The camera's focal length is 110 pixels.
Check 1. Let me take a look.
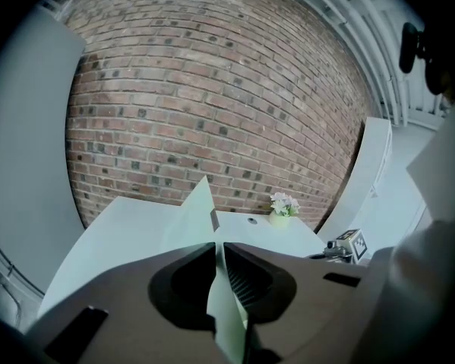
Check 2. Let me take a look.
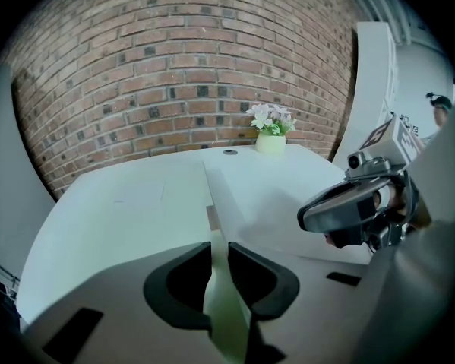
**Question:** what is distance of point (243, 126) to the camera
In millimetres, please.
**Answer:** Depth: 509 mm.

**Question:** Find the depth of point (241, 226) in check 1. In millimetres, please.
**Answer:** It's roughly 556 mm from the lens.

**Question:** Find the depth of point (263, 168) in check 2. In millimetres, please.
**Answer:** Roughly 363 mm.

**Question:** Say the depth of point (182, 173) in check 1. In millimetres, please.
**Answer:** Point (182, 173) in check 1 sits about 520 mm away.

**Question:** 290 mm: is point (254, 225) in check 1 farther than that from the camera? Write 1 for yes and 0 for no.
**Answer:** 1

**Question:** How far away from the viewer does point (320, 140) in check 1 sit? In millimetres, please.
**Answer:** Depth: 649 mm.

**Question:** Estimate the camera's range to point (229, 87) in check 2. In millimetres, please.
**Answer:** I'd estimate 386 mm.

